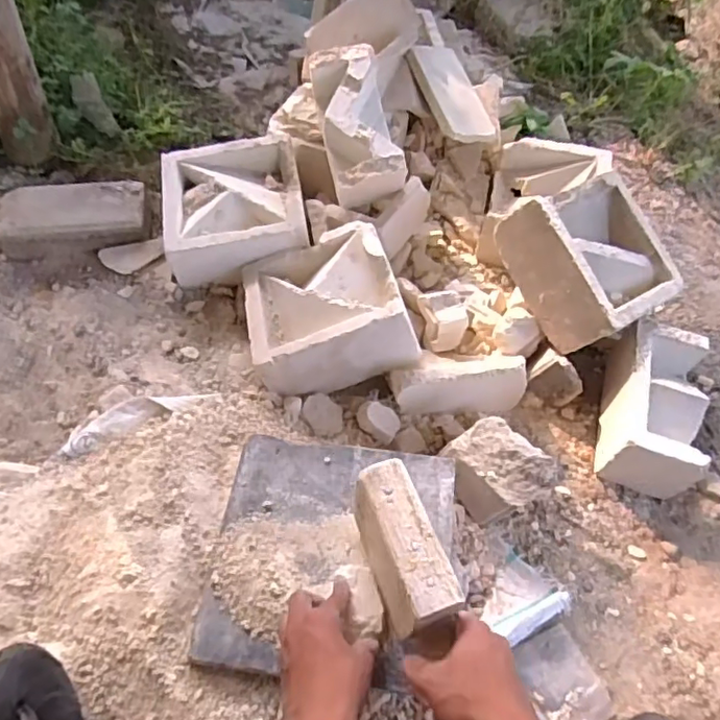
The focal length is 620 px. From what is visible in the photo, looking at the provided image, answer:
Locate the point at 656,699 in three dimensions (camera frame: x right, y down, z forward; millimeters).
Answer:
(311, 356, 649)

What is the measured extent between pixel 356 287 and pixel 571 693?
1.751ft

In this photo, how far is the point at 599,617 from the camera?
70.0 cm

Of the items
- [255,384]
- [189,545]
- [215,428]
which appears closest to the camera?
[189,545]

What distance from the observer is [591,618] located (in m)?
0.696

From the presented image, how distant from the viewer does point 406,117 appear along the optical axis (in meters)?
1.081

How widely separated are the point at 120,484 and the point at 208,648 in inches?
8.48

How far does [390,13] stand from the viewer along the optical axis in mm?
1030

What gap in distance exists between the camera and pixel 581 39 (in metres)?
1.317

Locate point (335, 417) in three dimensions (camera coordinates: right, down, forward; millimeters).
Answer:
(-32, 74, 795)

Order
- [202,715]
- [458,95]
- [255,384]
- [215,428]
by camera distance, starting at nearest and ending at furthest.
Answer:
[202,715] < [215,428] < [255,384] < [458,95]

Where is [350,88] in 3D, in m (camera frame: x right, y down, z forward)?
(-0.014, -0.389, 0.887)

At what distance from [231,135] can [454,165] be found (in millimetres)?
416

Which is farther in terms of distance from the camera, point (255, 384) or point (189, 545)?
point (255, 384)

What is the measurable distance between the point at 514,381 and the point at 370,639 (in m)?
0.379

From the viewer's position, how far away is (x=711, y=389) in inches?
34.33

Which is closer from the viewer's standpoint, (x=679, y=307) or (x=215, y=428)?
(x=215, y=428)

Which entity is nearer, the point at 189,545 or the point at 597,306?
the point at 189,545

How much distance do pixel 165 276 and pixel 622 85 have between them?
0.981 m

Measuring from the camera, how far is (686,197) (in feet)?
3.787

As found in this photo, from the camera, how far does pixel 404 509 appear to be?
56.0cm

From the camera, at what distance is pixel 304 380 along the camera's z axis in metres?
0.795

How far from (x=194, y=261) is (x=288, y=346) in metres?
0.222
